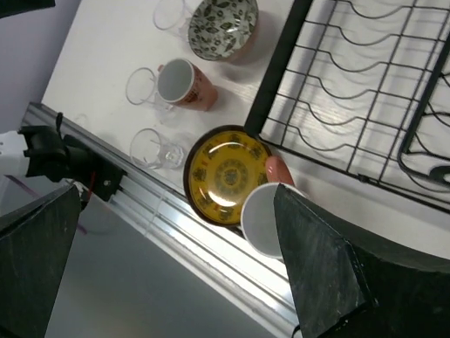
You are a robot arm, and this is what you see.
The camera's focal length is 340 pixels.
Sliding the salmon-pink mug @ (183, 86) over to the yellow patterned plate @ (226, 162) would move it in the image in this vertical direction: down.
Toward the dish rack @ (357, 96), the yellow patterned plate @ (226, 162) must move in the image in this vertical direction: up.
Centring the dish rack @ (357, 96) horizontally in the photo means moving it to the left.
Moving the dish rack @ (357, 96) over to the yellow patterned plate @ (226, 162) requires a horizontal shift in the frame to the left.
